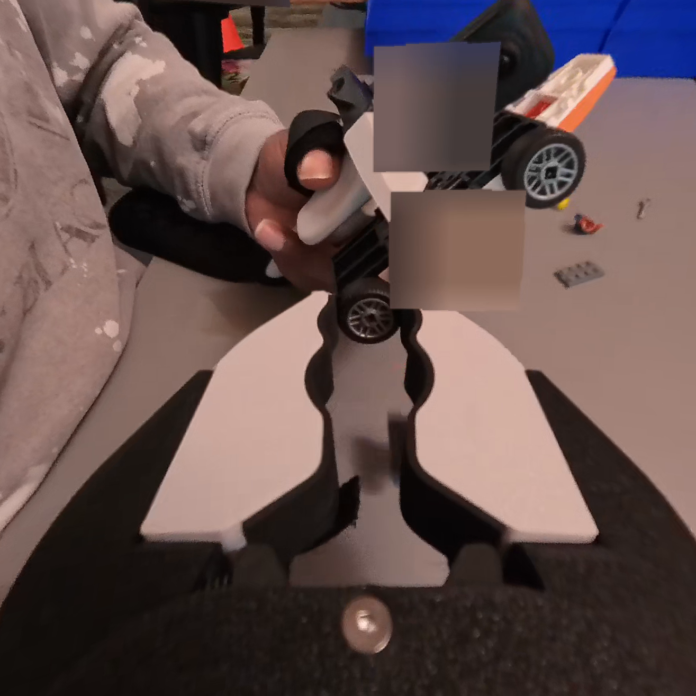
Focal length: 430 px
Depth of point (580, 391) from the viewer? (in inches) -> 9.7 in
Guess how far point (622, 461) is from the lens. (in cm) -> 7.3 cm
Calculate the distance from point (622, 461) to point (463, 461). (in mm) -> 27 mm
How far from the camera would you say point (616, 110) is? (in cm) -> 45.1 cm
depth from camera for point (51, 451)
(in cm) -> 22.5 cm
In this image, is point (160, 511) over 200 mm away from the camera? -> No
